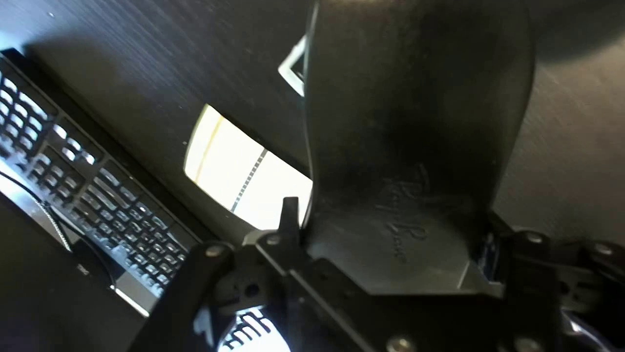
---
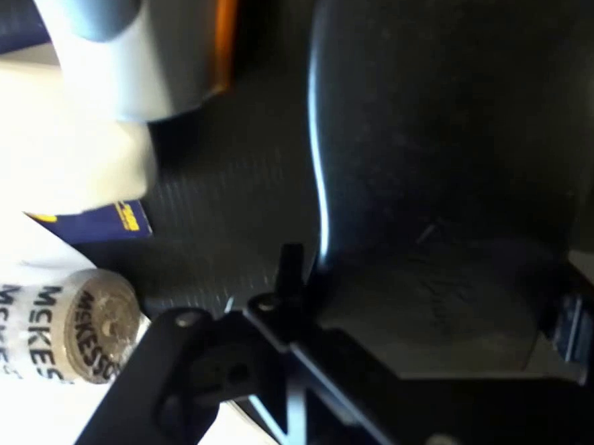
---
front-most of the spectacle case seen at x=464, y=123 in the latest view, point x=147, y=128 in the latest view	the spectacle case seen at x=464, y=123 in the latest view
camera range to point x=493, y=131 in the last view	115 millimeters
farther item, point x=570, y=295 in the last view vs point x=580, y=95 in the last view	point x=570, y=295 in the last view
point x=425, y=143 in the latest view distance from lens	119 millimeters
